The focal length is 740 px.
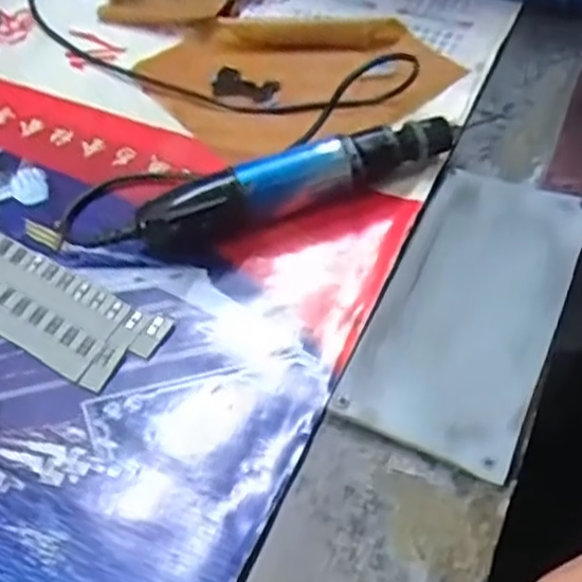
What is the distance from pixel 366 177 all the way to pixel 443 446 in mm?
183

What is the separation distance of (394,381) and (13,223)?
10.78 inches

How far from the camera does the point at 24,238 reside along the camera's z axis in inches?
18.80

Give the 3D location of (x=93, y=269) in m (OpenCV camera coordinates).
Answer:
(-0.125, -0.014, 0.464)

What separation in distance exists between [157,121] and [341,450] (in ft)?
0.985

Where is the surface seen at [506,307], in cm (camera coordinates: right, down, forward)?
(12.4, 0.9, 43.1)

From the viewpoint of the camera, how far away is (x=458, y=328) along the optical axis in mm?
420

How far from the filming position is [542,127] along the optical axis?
531 millimetres

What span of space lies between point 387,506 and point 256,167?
0.214m

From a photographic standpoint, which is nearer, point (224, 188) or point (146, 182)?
point (224, 188)

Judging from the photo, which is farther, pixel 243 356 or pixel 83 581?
pixel 243 356

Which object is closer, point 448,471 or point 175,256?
point 448,471

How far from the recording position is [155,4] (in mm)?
628

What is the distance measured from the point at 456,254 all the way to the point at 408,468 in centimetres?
14.1

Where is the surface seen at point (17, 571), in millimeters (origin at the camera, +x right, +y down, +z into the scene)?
(-132, 135, 351)

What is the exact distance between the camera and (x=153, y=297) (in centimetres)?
44.6

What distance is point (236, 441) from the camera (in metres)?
0.387

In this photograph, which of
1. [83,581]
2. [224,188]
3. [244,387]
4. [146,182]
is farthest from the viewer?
[146,182]

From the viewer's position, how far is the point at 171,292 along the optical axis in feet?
1.475

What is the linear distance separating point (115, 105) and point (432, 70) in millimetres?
246

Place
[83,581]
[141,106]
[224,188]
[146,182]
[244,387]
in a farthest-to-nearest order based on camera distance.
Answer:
1. [141,106]
2. [146,182]
3. [224,188]
4. [244,387]
5. [83,581]

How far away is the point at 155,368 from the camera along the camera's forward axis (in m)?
0.418

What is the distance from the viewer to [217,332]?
0.430m
